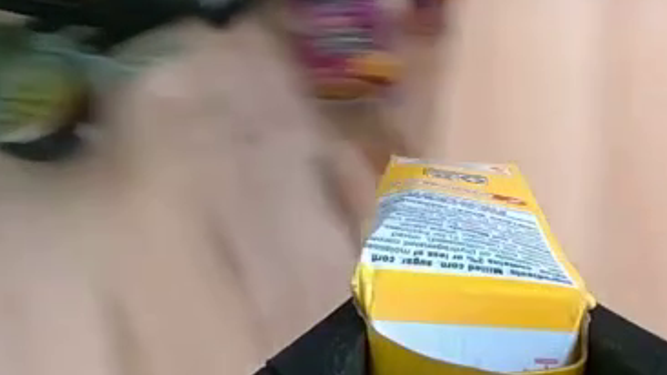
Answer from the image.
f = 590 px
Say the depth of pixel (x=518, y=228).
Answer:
4.2 inches or so.
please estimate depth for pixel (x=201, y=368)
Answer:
Close to 18.5 inches.
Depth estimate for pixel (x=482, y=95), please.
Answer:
That's 14.1 inches.
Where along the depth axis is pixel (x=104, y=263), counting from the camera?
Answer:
I'd say 20.9 inches.
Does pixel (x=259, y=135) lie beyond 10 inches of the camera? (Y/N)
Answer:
Y
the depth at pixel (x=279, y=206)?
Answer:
Roughly 20.5 inches.
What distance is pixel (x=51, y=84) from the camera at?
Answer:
I'd estimate 21.4 inches.
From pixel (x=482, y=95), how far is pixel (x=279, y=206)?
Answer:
Looks like 8.8 inches.
